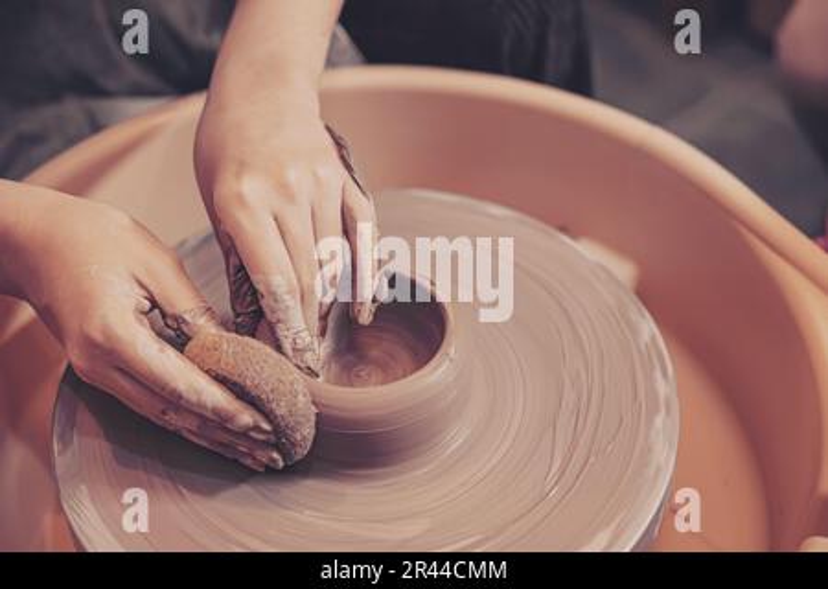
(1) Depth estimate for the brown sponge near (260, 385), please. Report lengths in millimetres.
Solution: 702
